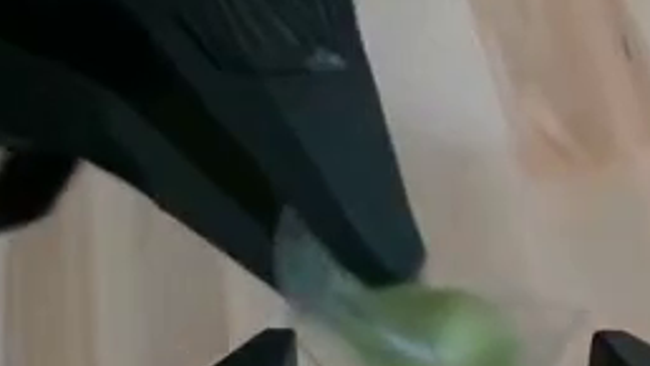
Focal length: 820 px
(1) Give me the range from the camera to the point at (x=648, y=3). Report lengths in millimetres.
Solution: 235 millimeters
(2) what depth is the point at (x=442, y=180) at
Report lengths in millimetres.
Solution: 232 millimeters
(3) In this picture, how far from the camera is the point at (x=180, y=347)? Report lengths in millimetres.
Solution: 237 millimeters
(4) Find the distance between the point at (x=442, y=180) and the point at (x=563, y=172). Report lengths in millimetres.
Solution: 34 millimeters
